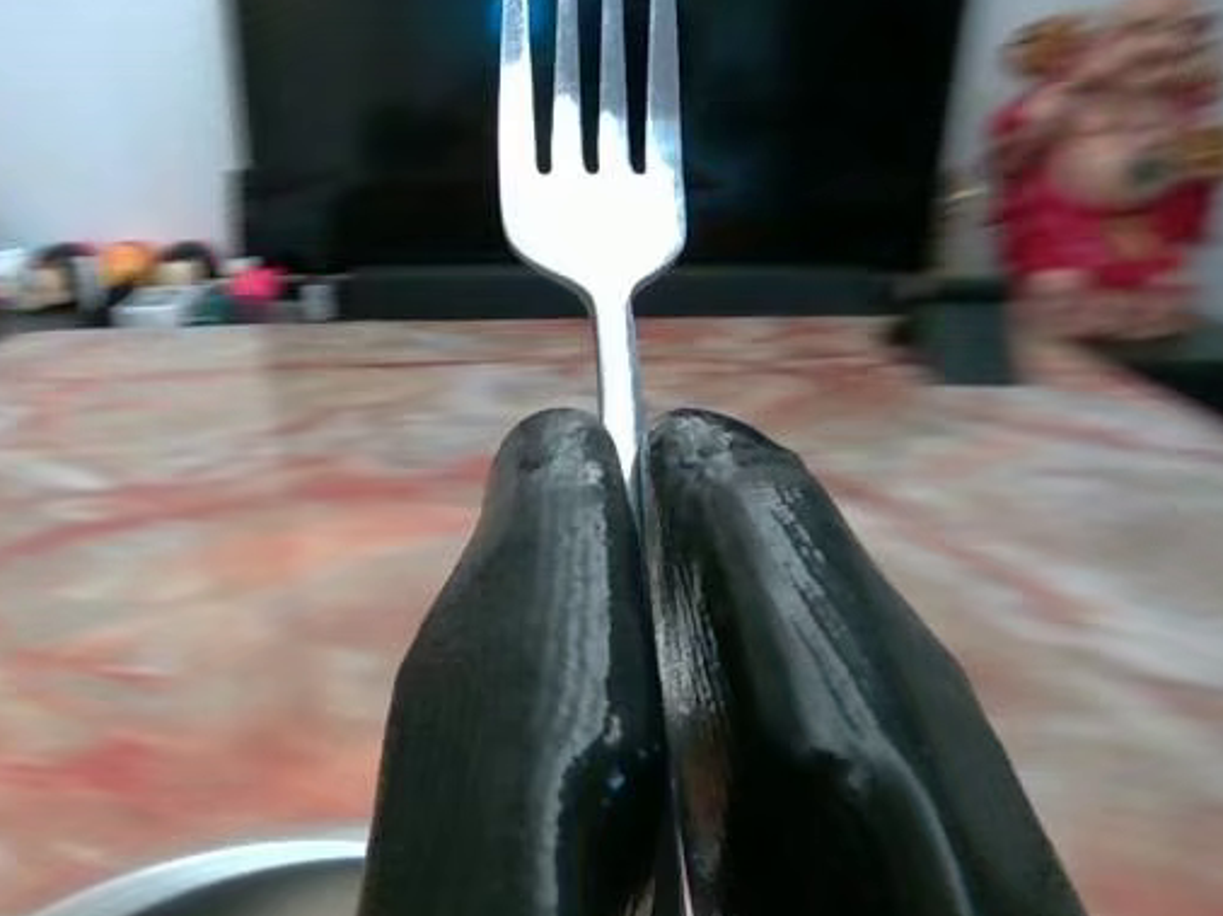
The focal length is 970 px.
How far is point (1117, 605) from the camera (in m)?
0.371
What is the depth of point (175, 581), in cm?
41.5
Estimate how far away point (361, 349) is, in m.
0.837
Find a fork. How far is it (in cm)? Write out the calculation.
Location: (603, 230)
Endpoints: (503, 210), (682, 202)
Size in pixels = √((682 - 503)² + (210 - 202)²) = 179 px
Physical size ≈ 2.2 cm
Depth = focal length · physical size / size in pixels = 970 · 2.2 / 179 = 11.9 cm
